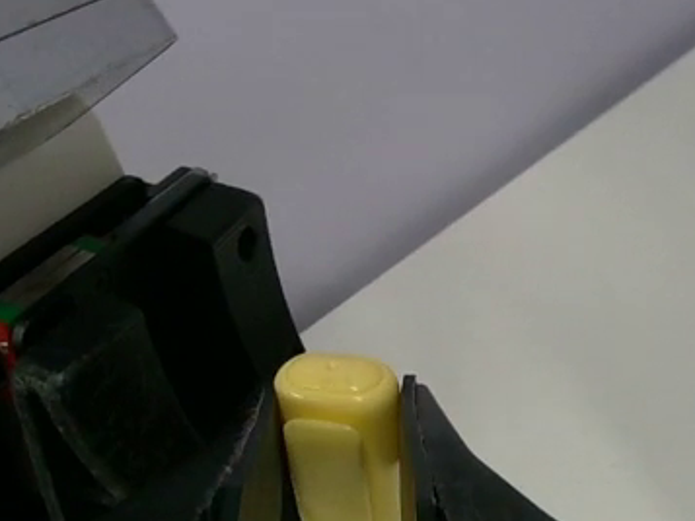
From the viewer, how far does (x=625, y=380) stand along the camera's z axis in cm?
44.5

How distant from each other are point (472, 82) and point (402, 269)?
16.0 cm

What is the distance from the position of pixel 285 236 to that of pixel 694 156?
1.075 feet

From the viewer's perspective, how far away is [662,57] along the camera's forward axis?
639 millimetres

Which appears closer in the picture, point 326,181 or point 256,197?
point 256,197

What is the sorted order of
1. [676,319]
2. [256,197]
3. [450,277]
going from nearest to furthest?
1. [256,197]
2. [676,319]
3. [450,277]

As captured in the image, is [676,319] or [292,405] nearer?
[292,405]

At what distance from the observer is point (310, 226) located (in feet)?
2.18

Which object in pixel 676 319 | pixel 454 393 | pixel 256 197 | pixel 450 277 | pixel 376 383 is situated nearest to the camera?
pixel 376 383

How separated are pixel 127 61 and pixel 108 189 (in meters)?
0.05

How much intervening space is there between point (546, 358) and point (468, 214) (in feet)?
0.56

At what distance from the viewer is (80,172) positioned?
0.15 meters

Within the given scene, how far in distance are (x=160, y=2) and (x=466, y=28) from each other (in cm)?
22.6

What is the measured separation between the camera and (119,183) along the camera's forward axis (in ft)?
0.54

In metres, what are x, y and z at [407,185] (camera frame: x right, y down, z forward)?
(0.052, -0.063, 0.662)

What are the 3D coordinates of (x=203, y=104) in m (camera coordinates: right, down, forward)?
(-0.108, -0.117, 0.588)

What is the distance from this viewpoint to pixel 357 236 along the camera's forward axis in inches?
26.77

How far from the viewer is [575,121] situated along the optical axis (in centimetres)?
65.5

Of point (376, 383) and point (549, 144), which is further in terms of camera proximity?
point (549, 144)

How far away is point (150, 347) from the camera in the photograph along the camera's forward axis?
0.14m

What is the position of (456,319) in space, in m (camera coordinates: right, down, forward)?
(0.080, 0.044, 0.560)

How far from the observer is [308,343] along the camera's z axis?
64.8cm

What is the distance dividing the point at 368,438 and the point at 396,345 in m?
0.45
